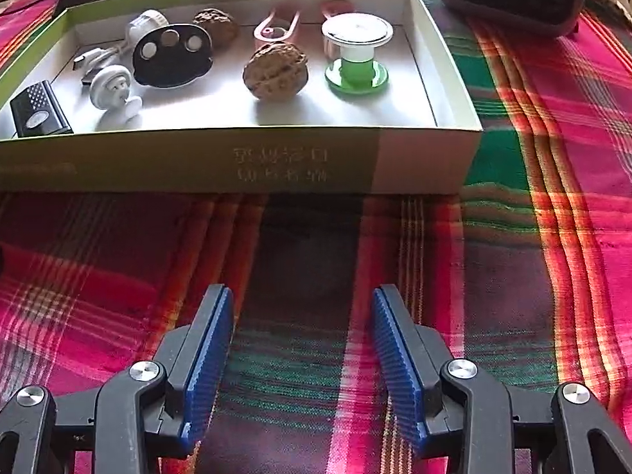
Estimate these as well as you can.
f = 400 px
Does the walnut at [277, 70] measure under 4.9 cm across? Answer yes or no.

yes

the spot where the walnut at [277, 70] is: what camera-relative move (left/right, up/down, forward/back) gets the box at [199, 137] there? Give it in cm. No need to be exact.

right by 2 cm, up by 4 cm, forward by 4 cm

